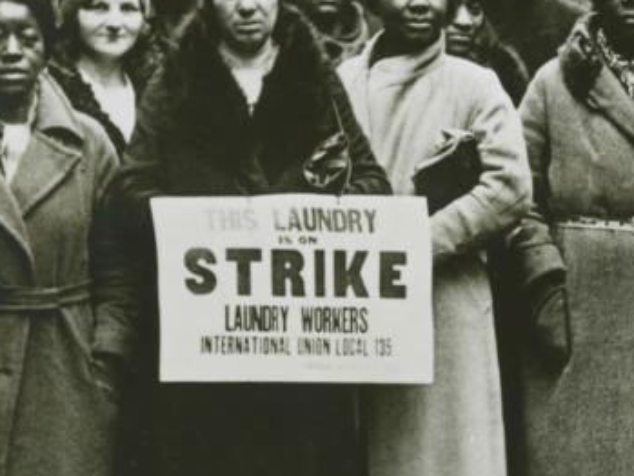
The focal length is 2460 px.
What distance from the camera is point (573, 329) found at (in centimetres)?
693

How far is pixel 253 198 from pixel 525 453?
1.13m

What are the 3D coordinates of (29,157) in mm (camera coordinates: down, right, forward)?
(-214, -757, 6611)

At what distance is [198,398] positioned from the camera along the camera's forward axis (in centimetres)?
652

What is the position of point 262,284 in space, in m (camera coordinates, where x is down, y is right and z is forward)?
(0.12, -0.14, 6.54)

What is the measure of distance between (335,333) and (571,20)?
6.92 feet

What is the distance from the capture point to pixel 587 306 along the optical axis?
6.93 metres

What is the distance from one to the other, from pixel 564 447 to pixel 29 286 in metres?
1.57

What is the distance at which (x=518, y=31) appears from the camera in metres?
8.20

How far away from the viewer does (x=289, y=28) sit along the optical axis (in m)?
6.55

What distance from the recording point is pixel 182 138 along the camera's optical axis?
6.53 metres

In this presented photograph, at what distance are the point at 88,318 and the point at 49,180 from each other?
38 centimetres

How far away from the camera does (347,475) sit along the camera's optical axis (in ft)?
21.6

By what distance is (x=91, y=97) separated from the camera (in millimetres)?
6909

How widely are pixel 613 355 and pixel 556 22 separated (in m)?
1.67

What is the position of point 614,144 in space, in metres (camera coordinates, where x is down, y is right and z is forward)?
(-0.27, 0.85, 6.99)

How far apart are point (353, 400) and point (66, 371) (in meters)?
0.77

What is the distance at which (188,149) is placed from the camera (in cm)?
654
